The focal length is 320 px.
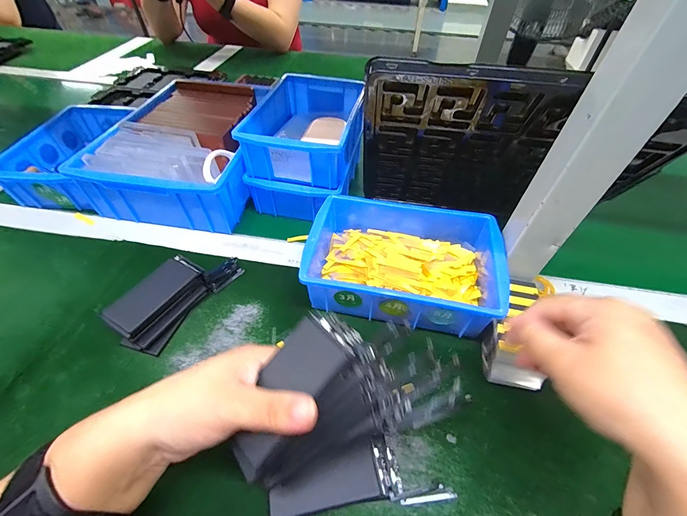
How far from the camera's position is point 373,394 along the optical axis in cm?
20.4

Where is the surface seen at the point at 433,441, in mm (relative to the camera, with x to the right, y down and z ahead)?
(77, 156, 269)

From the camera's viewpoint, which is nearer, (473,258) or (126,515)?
(126,515)

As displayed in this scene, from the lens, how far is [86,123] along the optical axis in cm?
54.7

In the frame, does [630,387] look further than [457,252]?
No

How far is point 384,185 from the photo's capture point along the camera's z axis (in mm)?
431

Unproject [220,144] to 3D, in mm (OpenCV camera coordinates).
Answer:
(-179, -165, 460)

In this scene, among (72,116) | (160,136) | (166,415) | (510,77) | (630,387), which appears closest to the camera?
(630,387)

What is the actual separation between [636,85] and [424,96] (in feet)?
0.47

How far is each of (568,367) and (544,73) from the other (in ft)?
0.69

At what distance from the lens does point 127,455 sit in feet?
0.57

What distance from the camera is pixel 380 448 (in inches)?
10.26

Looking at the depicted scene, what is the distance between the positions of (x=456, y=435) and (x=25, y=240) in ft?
1.84

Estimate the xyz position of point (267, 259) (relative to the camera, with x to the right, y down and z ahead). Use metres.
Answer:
(-0.099, 0.002, 0.408)

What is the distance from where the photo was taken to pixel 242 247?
1.349ft

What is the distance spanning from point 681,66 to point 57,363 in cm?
53.9

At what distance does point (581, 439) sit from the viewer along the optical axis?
0.27 metres

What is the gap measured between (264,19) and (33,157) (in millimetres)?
646

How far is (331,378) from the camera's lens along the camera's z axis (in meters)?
0.19

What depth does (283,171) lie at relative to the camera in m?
0.40

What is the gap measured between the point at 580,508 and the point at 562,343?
15.5 centimetres

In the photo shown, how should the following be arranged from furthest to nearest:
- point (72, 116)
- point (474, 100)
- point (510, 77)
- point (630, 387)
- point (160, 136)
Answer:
point (72, 116)
point (160, 136)
point (474, 100)
point (510, 77)
point (630, 387)

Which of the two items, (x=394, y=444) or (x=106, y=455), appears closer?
(x=106, y=455)
